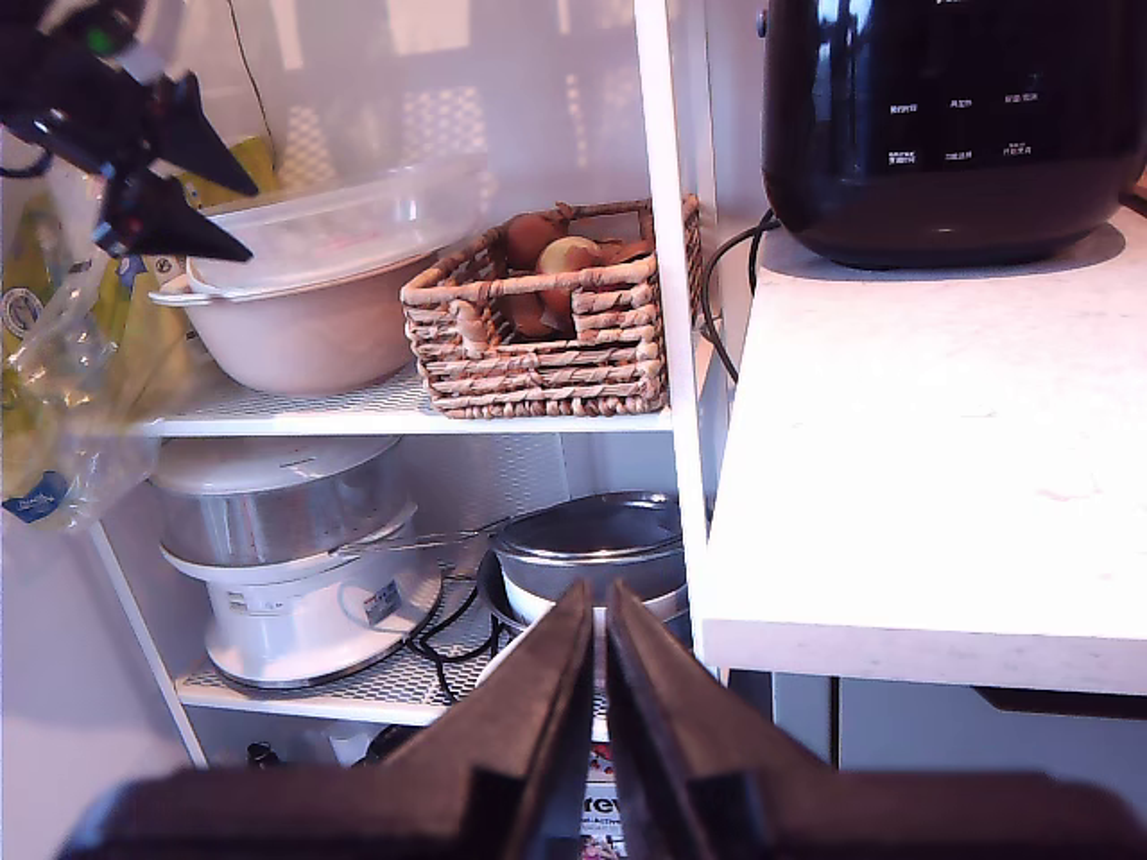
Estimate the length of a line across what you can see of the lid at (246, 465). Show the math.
Real size ~ 18.8 cm
Edge pixels: (158, 466), (357, 464)
Apparent size = sqrt((357 - 158)**2 + (466 - 464)**2) = 199 px
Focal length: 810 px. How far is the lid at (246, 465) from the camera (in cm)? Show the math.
Distance from the camera = focal length * real size / apparent size = 810 * 18.8 / 199 = 76.5 cm
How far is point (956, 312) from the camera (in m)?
0.460
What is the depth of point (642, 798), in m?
0.094
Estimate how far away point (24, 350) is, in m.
0.693
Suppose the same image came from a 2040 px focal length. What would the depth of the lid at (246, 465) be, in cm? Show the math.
Distance from the camera = focal length * real size / apparent size = 2040 * 18.8 / 199 = 192.7 cm
